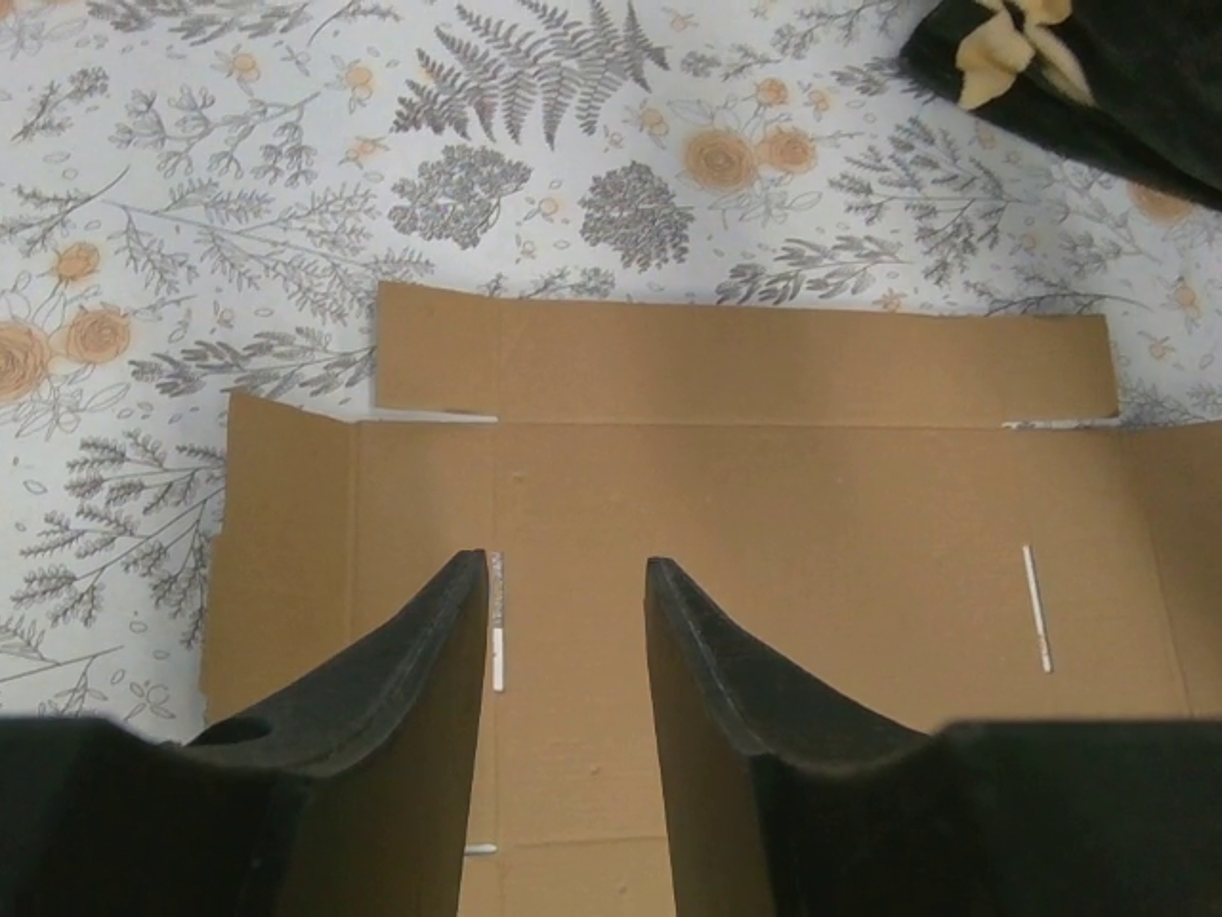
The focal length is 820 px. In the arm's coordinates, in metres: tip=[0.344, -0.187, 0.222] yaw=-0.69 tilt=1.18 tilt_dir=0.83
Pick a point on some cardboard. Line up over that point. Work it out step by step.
Cardboard: pixel (778, 447)
Where the gripper would land: (508, 661)
Gap right in the image ≈ 0.126 m
Gap up in the image ≈ 0.102 m
Image right, in the arm's axes = (cos(yaw), sin(yaw)) = (cos(-0.69), sin(-0.69)) = (0.771, -0.637)
Image up, in the arm's axes = (-sin(yaw), cos(yaw)) = (0.637, 0.771)
Move = gap right * image right + gap up * image up = 0.126 * (0.771, -0.637) + 0.102 * (0.637, 0.771) = (0.162, -0.002) m
Target = tip + move = (0.344, -0.187) + (0.162, -0.002) = (0.506, -0.189) m
Length of the move = sqrt(0.162^2 + (-0.002)^2) = 0.162 m
Already lined up (within 0.02 m)? 0.162 >= 0.02, so no
